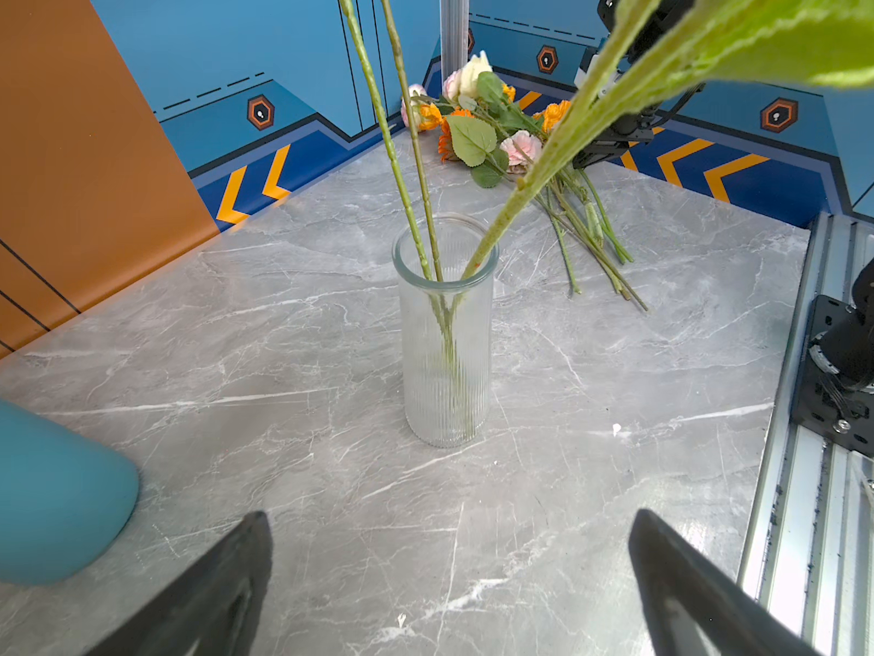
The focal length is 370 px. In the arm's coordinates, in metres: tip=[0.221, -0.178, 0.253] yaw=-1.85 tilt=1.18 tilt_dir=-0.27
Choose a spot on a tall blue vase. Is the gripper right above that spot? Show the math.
Tall blue vase: at (37, 490)
Going straight down, the gripper lands at: (453, 620)
Offset right in the image ~ -0.282 m
Offset up in the image ~ 0.064 m
Image right, in the arm's axes = (cos(yaw), sin(yaw)) = (cos(-1.85), sin(-1.85)) = (-0.276, -0.961)
Image up, in the arm's axes = (-sin(yaw), cos(yaw)) = (0.961, -0.276)
Move = offset right * image right + offset up * image up = -0.282 * (-0.276, -0.961) + 0.064 * (0.961, -0.276) = (0.139, 0.253) m
Goal = tip + move = (0.221, -0.178) + (0.139, 0.253) = (0.360, 0.075) m
Distance to move = sqrt(0.139**2 + 0.253**2) = 0.289 m
Lined up (within 0.02 m)? 0.289 >= 0.02, so no
